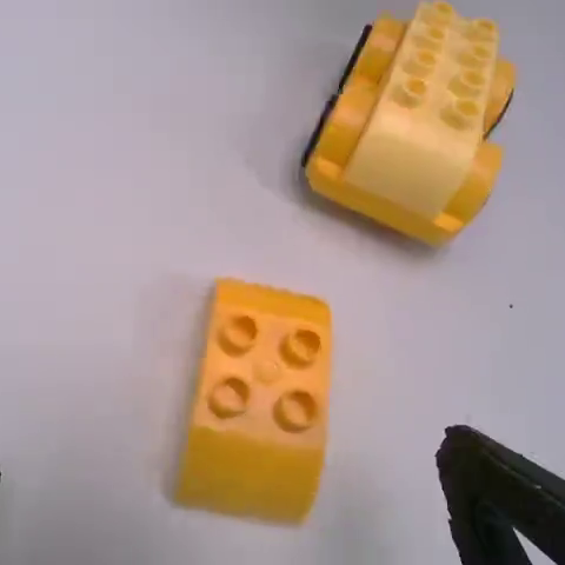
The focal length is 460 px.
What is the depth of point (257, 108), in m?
0.186
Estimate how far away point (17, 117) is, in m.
0.166
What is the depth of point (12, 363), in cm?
12.6
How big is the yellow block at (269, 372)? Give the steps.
Actual span ≈ 5.8 cm
Edges: (241, 514), (286, 292)
Span in pixels = √((286 − 241)² + (514 − 292)²) = 227 px
